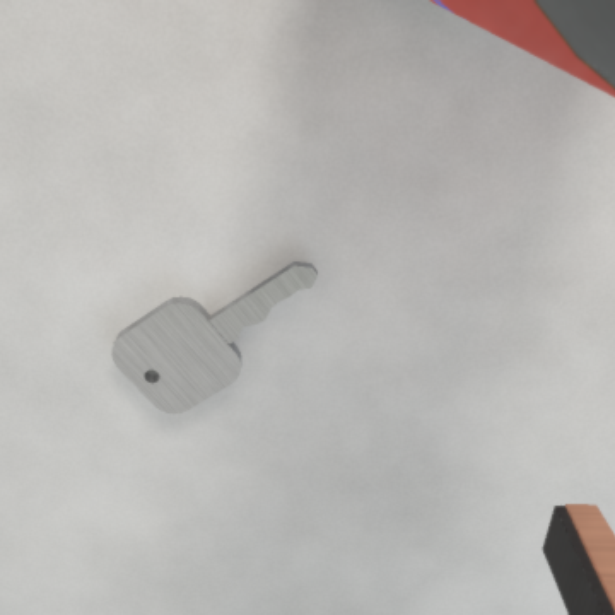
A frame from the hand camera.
> Is the key found on the right side of the jaws from the camera's view?
(A) Yes
(B) No
(B)
> Lateral shift needed to align the end effector with pixel x=453, y=409?
(A) 0.050 m left
(B) 0.050 m right
(B)
> Tool tip moves 0.03 m along its heading. Still short of the key afterwards?
(A) No
(B) Yes
(B)
> By how much should the gripper move forward to bring its tips level with pixel x=453, y=409?
(A) 0.062 m
(B) 0.102 m
(C) 0.166 m
(D) 0.270 m
(A)
